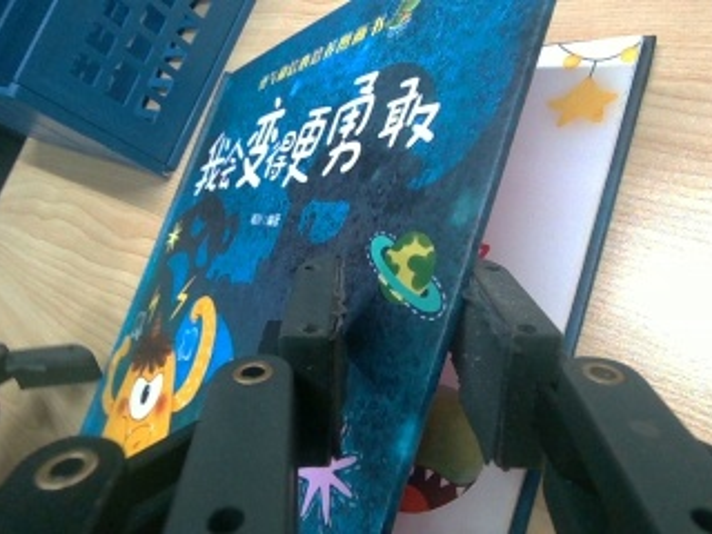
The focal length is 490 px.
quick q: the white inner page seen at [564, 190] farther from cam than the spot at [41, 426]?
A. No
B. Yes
A
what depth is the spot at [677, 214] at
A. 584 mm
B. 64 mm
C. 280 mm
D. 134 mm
D
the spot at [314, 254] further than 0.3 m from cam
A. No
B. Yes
A
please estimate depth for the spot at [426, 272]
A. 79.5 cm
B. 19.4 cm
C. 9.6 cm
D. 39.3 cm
C
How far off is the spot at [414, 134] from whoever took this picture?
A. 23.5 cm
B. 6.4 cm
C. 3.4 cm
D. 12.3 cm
D
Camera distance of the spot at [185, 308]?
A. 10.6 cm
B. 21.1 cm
B
